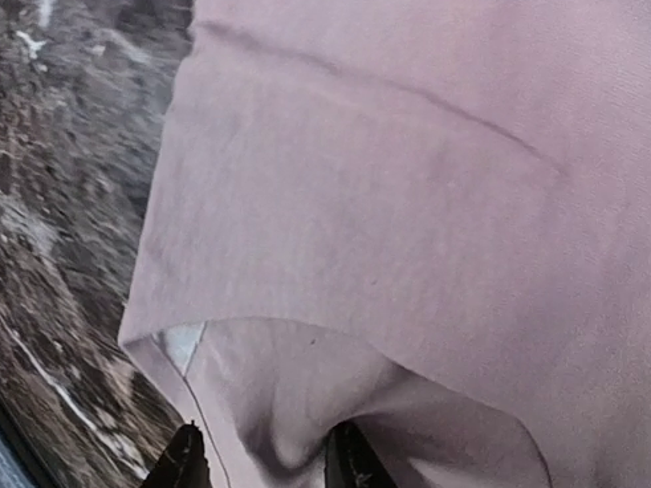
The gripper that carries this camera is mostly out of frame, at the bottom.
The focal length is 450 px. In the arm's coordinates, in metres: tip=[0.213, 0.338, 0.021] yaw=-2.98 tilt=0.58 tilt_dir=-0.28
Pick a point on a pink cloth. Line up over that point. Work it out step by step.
Pink cloth: at (431, 141)
Going straight down, the gripper lands at: (278, 452)
Offset right in the picture ~ 0.029 m
Offset up in the picture ~ 0.071 m
Picture right, in the arm's axes = (cos(yaw), sin(yaw)) = (cos(-2.98), sin(-2.98)) = (-0.987, -0.161)
Picture up, in the arm's axes = (-sin(yaw), cos(yaw)) = (0.161, -0.987)
Move = offset right * picture right + offset up * picture up = 0.029 * (-0.987, -0.161) + 0.071 * (0.161, -0.987) = (-0.017, -0.075) m
Target = tip + move = (0.213, 0.338) + (-0.017, -0.075) = (0.196, 0.263) m
Distance to move = sqrt((-0.017)**2 + (-0.075)**2) = 0.077 m
Lined up before moving (within 0.02 m)? 0.077 >= 0.02, so no
